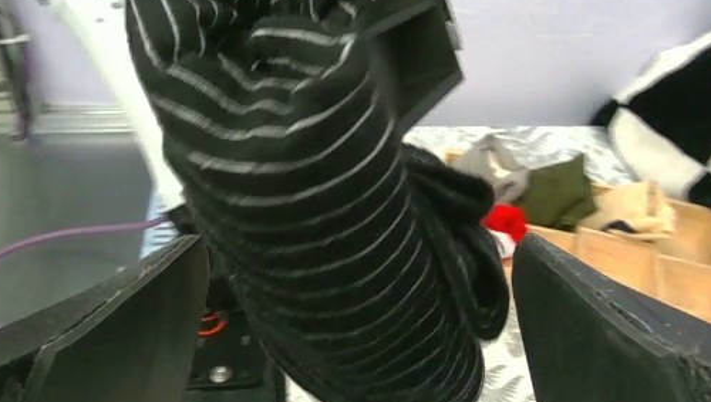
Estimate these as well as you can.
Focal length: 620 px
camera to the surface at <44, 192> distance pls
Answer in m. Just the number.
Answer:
0.673
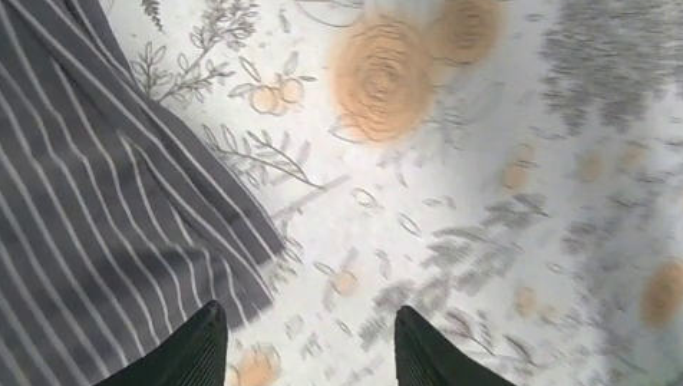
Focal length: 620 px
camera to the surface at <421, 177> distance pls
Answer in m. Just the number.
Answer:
0.246
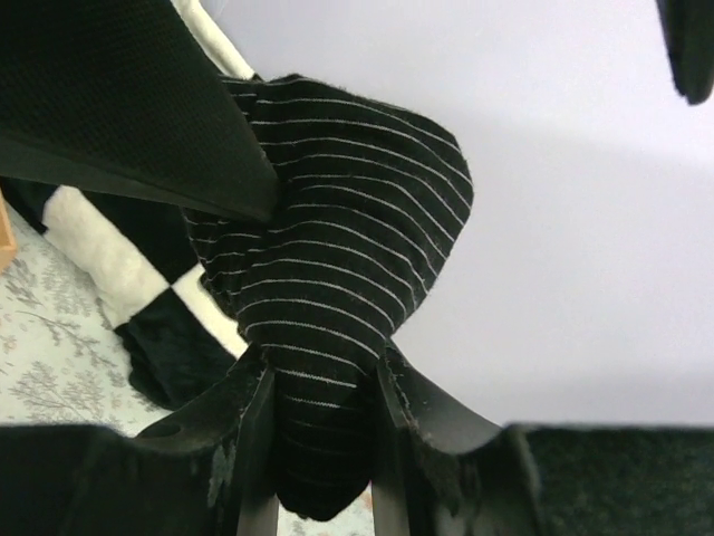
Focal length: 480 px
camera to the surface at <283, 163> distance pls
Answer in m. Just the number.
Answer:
0.123
